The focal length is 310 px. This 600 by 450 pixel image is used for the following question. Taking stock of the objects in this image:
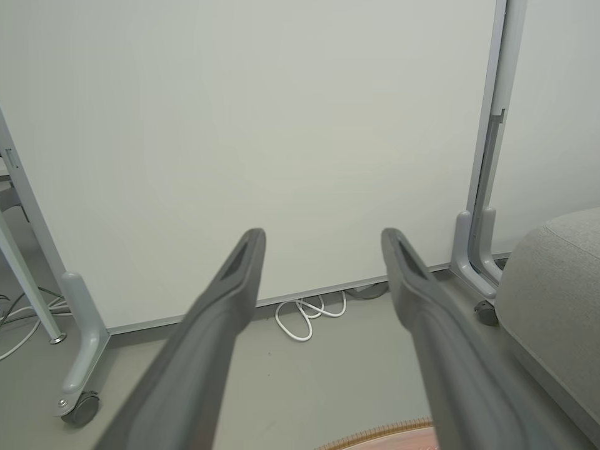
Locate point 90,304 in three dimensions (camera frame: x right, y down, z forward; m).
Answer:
(-0.478, 0.183, 0.749)

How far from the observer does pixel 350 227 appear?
0.767m

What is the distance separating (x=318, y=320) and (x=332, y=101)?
56.0cm

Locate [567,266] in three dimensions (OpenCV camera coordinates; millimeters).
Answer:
(428, 68, 443)

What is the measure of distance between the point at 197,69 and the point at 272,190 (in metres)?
0.275

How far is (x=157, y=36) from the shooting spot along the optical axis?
542mm

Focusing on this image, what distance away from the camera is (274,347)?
2.548 ft

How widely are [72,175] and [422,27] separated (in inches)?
29.61

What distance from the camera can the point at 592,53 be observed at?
0.646 metres

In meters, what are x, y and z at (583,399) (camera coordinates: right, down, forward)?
(0.434, 0.270, 0.418)

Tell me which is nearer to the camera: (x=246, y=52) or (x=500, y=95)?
(x=246, y=52)

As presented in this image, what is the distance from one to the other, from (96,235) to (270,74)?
49.4 cm

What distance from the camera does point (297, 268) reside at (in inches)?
31.29

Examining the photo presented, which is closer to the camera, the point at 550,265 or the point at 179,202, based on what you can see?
the point at 550,265

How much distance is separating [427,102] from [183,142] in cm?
52.7

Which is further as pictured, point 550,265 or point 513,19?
point 513,19

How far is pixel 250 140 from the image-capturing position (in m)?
0.641

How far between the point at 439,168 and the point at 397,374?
0.495m

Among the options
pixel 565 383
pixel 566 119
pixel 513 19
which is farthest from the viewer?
pixel 566 119

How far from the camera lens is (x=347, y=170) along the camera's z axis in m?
0.698

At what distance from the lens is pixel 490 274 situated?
835 mm

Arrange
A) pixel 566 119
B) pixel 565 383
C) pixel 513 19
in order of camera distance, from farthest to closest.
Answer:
pixel 566 119
pixel 513 19
pixel 565 383

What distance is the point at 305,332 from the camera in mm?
807
